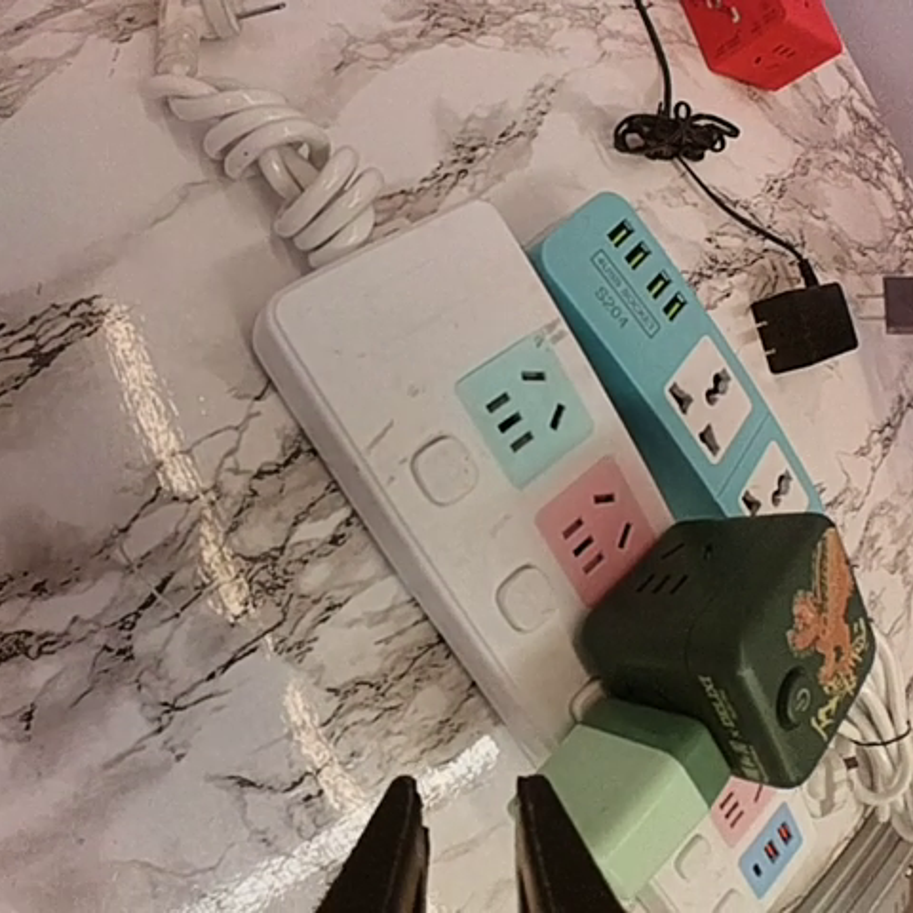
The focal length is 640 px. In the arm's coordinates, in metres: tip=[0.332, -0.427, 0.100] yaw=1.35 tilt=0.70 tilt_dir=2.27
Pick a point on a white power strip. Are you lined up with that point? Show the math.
White power strip: at (428, 366)
Going straight down, the gripper lands at: (328, 686)
Error right in the picture ~ 0.020 m
Error up in the picture ~ 0.088 m
Picture right, in the arm's axes = (cos(yaw), sin(yaw)) = (cos(1.35), sin(1.35)) = (0.219, 0.976)
Picture up, in the arm's axes = (-sin(yaw), cos(yaw)) = (-0.976, 0.219)
Move = error right * picture right + error up * picture up = 0.020 * (0.219, 0.976) + 0.088 * (-0.976, 0.219) = (-0.082, 0.039) m
New position = tip + move = (0.332, -0.427) + (-0.082, 0.039) = (0.250, -0.388) m
Length of the move = sqrt((-0.082)**2 + 0.039**2) = 0.091 m
Lined up (within 0.02 m)? 0.091 >= 0.02, so no
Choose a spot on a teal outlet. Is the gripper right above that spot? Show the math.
Teal outlet: at (525, 409)
Going straight down, the gripper lands at: (328, 686)
Error right in the picture ~ 0.049 m
Error up in the picture ~ 0.078 m
Picture right, in the arm's axes = (cos(yaw), sin(yaw)) = (cos(1.35), sin(1.35)) = (0.219, 0.976)
Picture up, in the arm's axes = (-sin(yaw), cos(yaw)) = (-0.976, 0.219)
Move = error right * picture right + error up * picture up = 0.049 * (0.219, 0.976) + 0.078 * (-0.976, 0.219) = (-0.065, 0.065) m
New position = tip + move = (0.332, -0.427) + (-0.065, 0.065) = (0.267, -0.362) m
Length of the move = sqrt((-0.065)**2 + 0.065**2) = 0.092 m
Lined up (within 0.02 m)? 0.092 >= 0.02, so no
